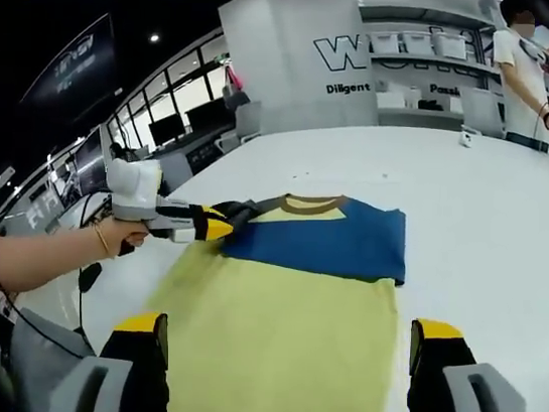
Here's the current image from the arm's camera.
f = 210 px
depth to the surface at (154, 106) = 397.7 cm
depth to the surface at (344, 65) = 204.1 cm
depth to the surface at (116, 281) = 35.8 cm
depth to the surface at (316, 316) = 21.0 cm
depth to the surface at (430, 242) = 24.7 cm
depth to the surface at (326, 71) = 215.9 cm
